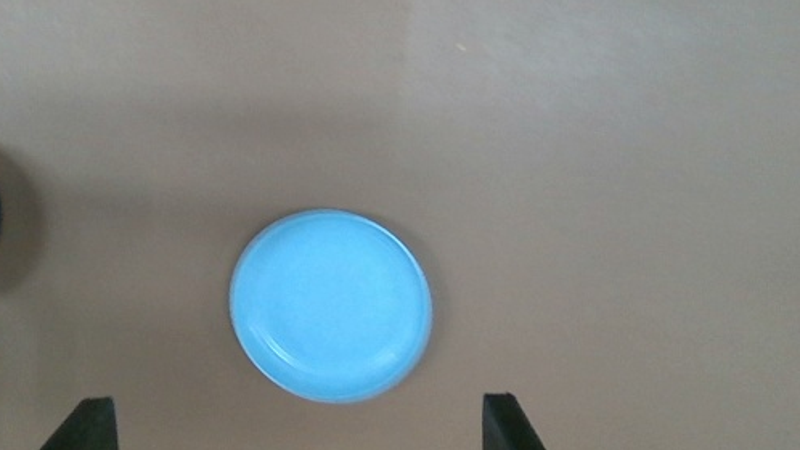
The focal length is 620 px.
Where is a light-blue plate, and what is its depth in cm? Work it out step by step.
Pixel: (328, 290)
Edges: (259, 235), (402, 378)
Apparent span = sqrt((402 - 259)**2 + (378 - 235)**2) = 202 px
Physical span ~ 20.3 cm
Distance from the camera = focal length * physical span / apparent span = 620 * 20.3 / 202 = 62.3 cm
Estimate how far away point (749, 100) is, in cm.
57.0
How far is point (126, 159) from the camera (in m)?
0.642
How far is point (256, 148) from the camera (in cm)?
62.5
